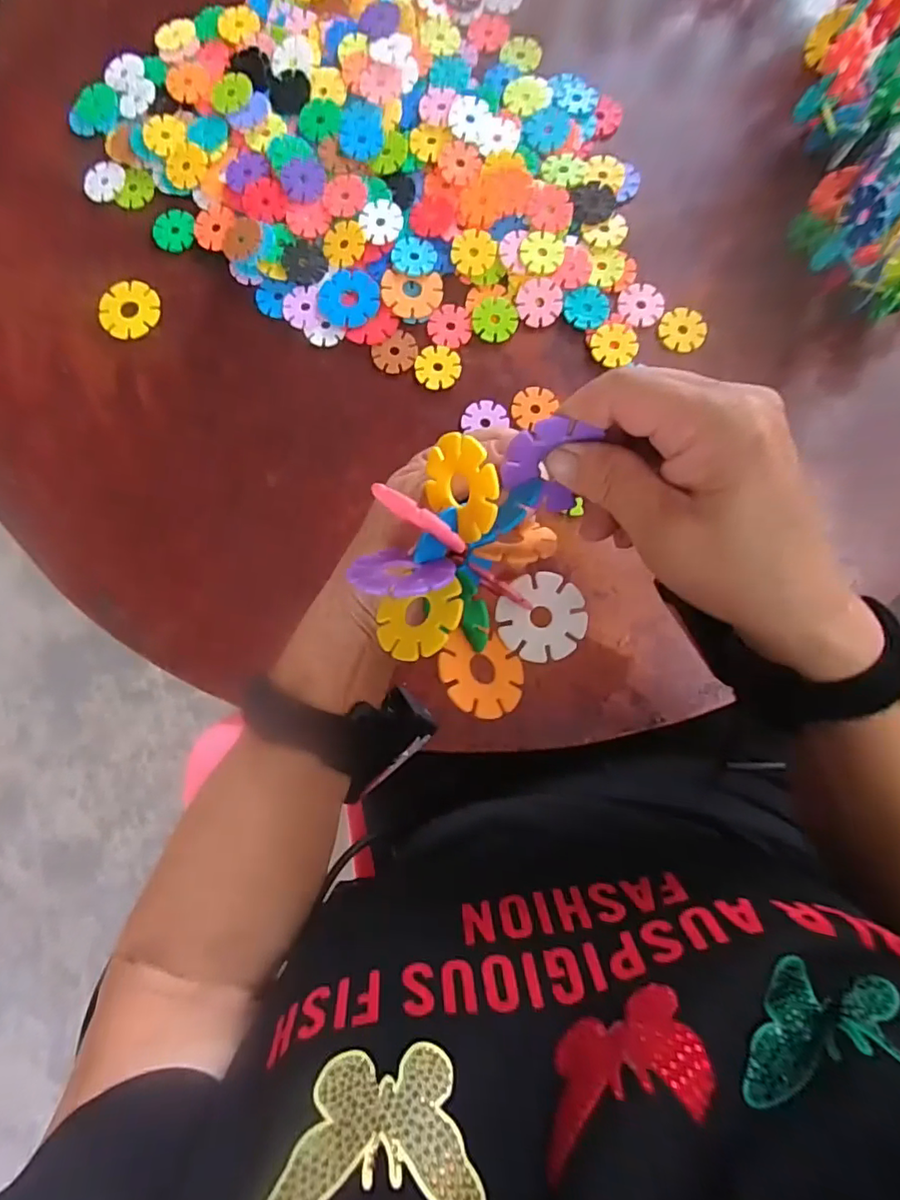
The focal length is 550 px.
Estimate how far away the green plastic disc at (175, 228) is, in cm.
40.5
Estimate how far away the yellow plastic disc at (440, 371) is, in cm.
38.5
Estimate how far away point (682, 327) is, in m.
0.381
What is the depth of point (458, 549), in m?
0.204
